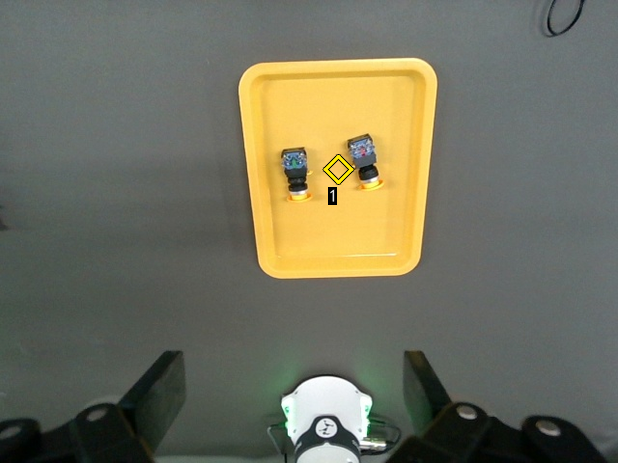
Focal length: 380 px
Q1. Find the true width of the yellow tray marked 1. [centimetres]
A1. The estimated width of the yellow tray marked 1 is 26.5cm.

